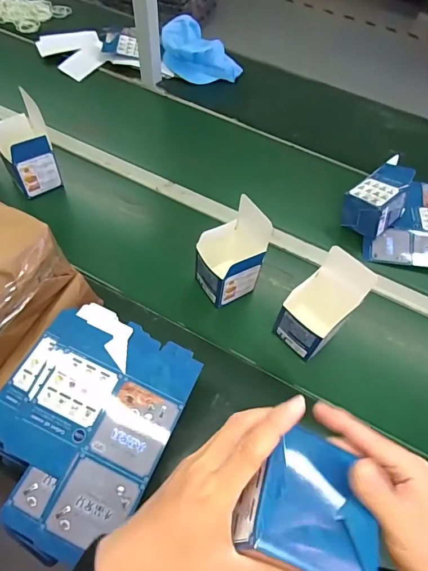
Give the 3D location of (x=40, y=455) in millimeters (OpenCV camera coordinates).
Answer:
(-188, 183, 418)

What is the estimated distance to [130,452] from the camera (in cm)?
42.4

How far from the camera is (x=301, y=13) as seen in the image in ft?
7.425

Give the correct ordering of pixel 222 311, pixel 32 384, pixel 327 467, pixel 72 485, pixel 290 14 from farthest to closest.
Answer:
pixel 290 14, pixel 222 311, pixel 32 384, pixel 72 485, pixel 327 467

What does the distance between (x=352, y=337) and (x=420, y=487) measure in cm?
45.5

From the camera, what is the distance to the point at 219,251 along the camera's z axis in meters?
0.649

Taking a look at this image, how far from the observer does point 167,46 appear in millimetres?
950

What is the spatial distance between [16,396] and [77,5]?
118.1cm

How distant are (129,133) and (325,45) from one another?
1975 millimetres

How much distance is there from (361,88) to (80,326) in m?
2.608

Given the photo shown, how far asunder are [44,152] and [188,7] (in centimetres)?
175.5

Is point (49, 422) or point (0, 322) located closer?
point (49, 422)

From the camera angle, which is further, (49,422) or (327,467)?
(49,422)

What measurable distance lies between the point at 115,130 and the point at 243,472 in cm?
90.0

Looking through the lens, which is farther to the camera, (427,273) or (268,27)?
(268,27)

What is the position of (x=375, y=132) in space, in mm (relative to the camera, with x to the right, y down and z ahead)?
(390, -368, 933)

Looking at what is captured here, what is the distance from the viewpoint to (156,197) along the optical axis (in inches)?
32.59

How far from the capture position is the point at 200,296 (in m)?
0.714

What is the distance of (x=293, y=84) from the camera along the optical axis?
37.97 inches

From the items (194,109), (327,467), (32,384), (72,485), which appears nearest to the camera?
(327,467)

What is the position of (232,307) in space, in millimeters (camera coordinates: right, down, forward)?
(34, 40, 712)

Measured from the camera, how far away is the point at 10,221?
0.492 m

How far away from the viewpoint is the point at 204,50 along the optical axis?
0.932 metres
